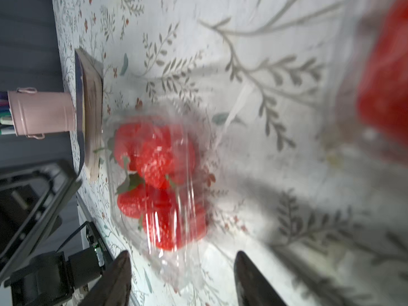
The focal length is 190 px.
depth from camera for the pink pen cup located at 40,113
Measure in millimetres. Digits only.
377
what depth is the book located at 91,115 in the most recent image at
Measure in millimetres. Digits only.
265
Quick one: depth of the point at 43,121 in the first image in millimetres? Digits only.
385
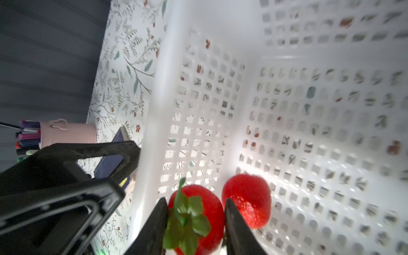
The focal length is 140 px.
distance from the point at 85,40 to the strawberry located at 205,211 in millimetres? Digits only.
558
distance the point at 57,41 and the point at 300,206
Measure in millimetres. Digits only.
611
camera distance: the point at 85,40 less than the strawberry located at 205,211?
Nope.
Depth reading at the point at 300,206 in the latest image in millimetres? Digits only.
140
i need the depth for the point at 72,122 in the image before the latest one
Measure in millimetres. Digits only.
426
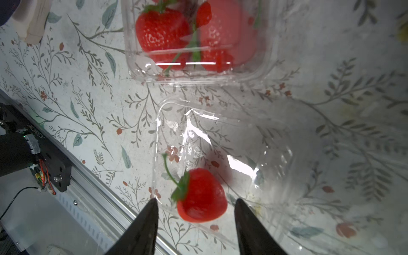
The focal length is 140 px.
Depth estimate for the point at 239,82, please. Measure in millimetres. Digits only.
115
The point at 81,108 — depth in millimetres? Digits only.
200
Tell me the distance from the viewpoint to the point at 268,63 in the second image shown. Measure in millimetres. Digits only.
163
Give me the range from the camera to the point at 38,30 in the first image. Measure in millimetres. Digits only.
441
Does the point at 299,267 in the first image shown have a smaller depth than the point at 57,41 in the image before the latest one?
Yep.
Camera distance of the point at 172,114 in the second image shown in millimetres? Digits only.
115
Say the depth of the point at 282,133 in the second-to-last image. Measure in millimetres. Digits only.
151
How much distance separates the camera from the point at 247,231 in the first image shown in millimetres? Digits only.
111
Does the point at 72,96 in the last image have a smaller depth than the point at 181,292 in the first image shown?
Nope.
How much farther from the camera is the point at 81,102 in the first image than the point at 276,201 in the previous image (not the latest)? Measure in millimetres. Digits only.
155
